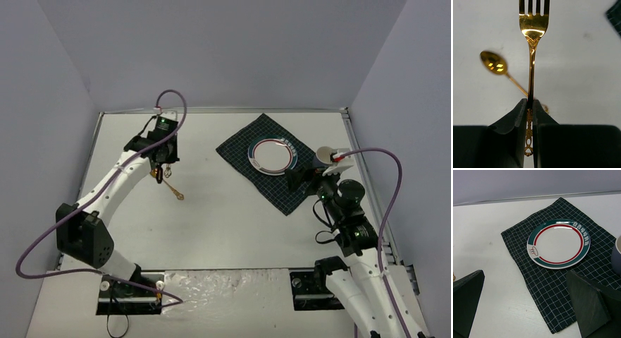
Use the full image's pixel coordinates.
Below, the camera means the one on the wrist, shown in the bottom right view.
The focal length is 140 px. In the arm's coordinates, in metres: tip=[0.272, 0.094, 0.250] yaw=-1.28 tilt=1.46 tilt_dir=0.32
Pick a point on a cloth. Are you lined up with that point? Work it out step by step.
Cloth: pixel (546, 292)
Spot straight below the gripper: (552, 315)
Offset right in the image ≈ -0.011 m
Offset up in the image ≈ 0.061 m
Image right, in the arm's axes = (cos(yaw), sin(yaw)) = (cos(-1.28), sin(-1.28)) = (0.287, -0.958)
Image up, in the arm's axes = (-sin(yaw), cos(yaw)) = (0.958, 0.287)
Move = offset right × image right + offset up × image up = -0.011 × (0.287, -0.958) + 0.061 × (0.958, 0.287) = (0.055, 0.028) m
Target = tip + move = (0.272, 0.094) + (0.055, 0.028) = (0.327, 0.122) m
Distance to move = √(0.055² + 0.028²) = 0.062 m
Lined up (within 0.02 m)? 0.062 ≥ 0.02, so no
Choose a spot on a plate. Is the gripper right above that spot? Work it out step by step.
Plate: pixel (558, 243)
Spot straight below the gripper: (552, 315)
Offset right in the image ≈ 0.044 m
Offset up in the image ≈ 0.218 m
Image right, in the arm's axes = (cos(yaw), sin(yaw)) = (cos(-1.28), sin(-1.28)) = (0.287, -0.958)
Image up, in the arm's axes = (-sin(yaw), cos(yaw)) = (0.958, 0.287)
Move = offset right × image right + offset up × image up = 0.044 × (0.287, -0.958) + 0.218 × (0.958, 0.287) = (0.221, 0.020) m
Target = tip + move = (0.272, 0.094) + (0.221, 0.020) = (0.493, 0.114) m
Distance to move = √(0.221² + 0.020²) = 0.222 m
Lined up (within 0.02 m)? 0.222 ≥ 0.02, so no
